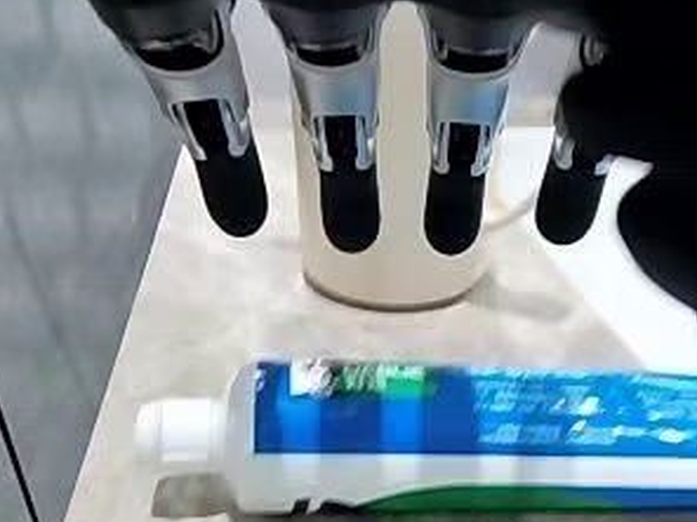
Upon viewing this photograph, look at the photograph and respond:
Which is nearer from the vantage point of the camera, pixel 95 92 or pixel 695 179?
pixel 695 179

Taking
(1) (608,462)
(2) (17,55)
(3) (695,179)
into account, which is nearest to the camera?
(3) (695,179)

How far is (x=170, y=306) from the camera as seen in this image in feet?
1.10

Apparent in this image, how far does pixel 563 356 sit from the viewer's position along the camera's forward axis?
0.30 metres

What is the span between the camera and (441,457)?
0.667ft

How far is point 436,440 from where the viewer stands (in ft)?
0.67

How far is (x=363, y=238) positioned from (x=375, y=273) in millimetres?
148

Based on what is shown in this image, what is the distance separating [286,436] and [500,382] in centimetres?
6.6

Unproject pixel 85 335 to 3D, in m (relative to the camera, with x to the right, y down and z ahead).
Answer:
(-0.219, 0.066, 0.661)

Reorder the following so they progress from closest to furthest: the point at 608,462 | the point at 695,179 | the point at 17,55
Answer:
the point at 695,179 < the point at 608,462 < the point at 17,55

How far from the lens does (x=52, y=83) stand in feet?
1.92

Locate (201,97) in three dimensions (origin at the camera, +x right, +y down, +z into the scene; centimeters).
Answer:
(-2.6, -2.9, 14.7)

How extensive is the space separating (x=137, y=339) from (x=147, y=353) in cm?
1.2

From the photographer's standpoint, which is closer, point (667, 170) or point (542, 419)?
point (667, 170)

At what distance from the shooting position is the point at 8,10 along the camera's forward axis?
566 millimetres

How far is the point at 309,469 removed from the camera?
201mm

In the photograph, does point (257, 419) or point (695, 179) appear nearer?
point (695, 179)

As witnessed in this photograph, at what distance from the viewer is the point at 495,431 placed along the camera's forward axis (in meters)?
0.21

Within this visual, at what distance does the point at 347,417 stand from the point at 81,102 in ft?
1.49

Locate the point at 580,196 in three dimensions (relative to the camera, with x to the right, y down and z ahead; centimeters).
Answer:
(4.8, -1.3, 15.2)

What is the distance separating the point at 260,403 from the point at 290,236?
200 mm

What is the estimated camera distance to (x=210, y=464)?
0.716 feet

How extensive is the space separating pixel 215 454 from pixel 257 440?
0.02 m
